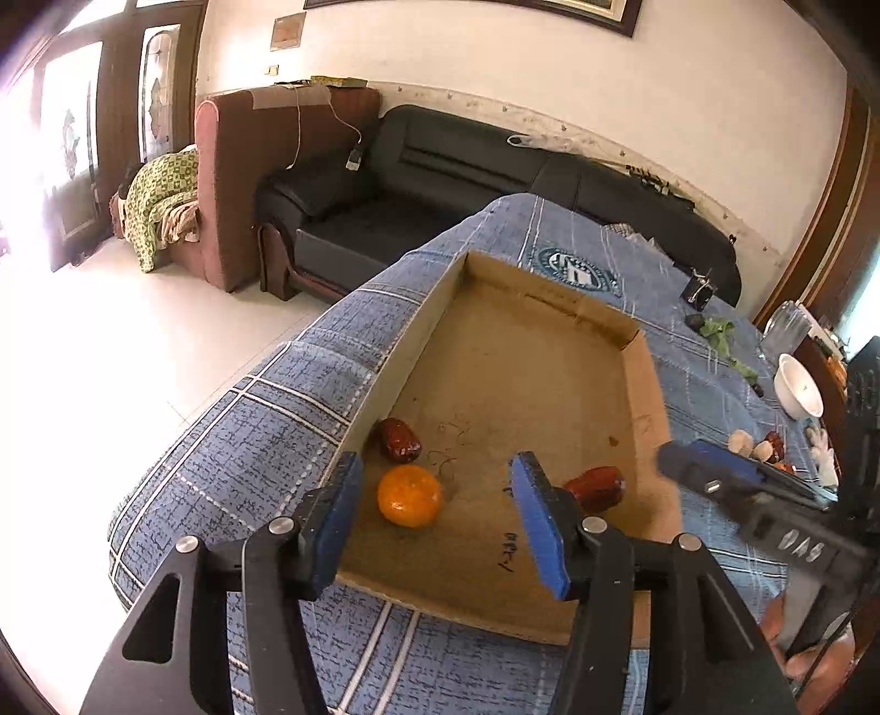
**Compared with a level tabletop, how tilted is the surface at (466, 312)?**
approx. 1°

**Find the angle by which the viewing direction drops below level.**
approx. 43°

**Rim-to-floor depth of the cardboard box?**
approx. 2.8 cm

